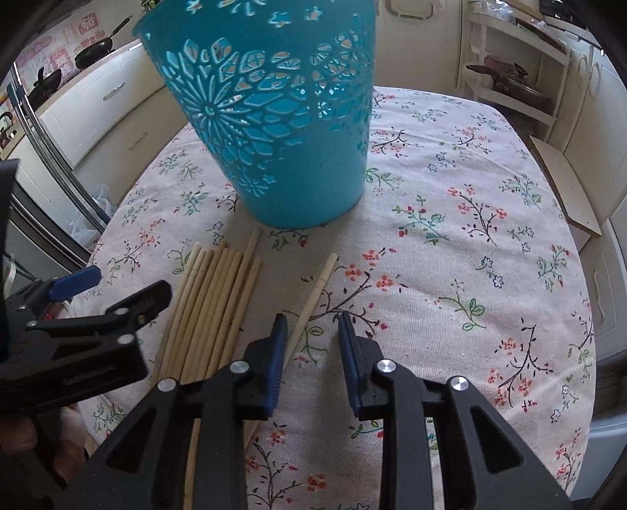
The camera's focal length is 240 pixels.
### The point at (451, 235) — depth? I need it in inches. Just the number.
5.7

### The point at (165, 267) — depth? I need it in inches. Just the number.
6.6

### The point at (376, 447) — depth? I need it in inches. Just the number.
3.5

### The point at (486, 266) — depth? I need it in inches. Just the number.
5.0

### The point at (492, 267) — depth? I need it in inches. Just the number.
5.0

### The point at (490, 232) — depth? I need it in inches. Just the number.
5.5

